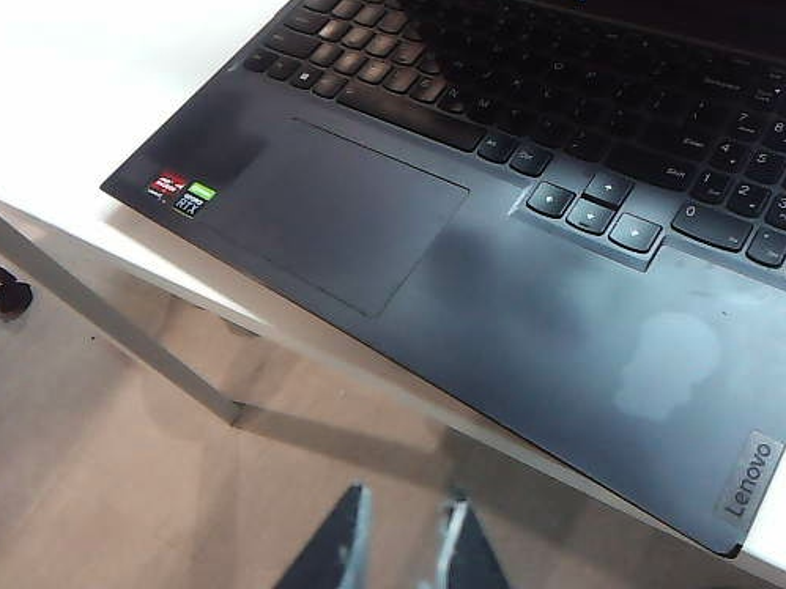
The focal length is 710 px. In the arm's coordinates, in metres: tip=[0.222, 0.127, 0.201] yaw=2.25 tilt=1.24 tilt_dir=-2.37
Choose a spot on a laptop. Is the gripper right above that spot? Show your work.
Laptop: at (555, 306)
Going straight down, the gripper lands: below the picture
Gap right in the picture ≈ 0.001 m
Gap up in the picture ≈ 0.121 m
Picture right, in the arm's axes = (cos(yaw), sin(yaw)) = (cos(2.25), sin(2.25)) = (-0.628, 0.778)
Picture up, in the arm's axes = (-sin(yaw), cos(yaw)) = (-0.778, -0.628)
Move = gap right * picture right + gap up * picture up = 0.001 * (-0.628, 0.778) + 0.121 * (-0.778, -0.628) = (-0.095, -0.075) m
Target = tip + move = (0.222, 0.127) + (-0.095, -0.075) = (0.127, 0.052) m
Distance to move = sqrt((-0.095)^2 + (-0.075)^2) = 0.121 m
Lined up (within 0.02 m)? 0.121 >= 0.02, so no
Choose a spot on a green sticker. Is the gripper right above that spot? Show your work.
Green sticker: at (192, 197)
Going straight down, the gripper lands: below the picture
Gap right in the picture ≈ -0.183 m
Gap up in the picture ≈ 0.206 m
Picture right, in the arm's axes = (cos(yaw), sin(yaw)) = (cos(2.25), sin(2.25)) = (-0.628, 0.778)
Picture up, in the arm's axes = (-sin(yaw), cos(yaw)) = (-0.778, -0.628)
Move = gap right * picture right + gap up * picture up = -0.183 * (-0.628, 0.778) + 0.206 * (-0.778, -0.628) = (-0.045, -0.272) m
Target = tip + move = (0.222, 0.127) + (-0.045, -0.272) = (0.177, -0.145) m
Distance to move = sqrt((-0.045)^2 + (-0.272)^2) = 0.276 m
Lined up (within 0.02 m)? 0.276 >= 0.02, so no
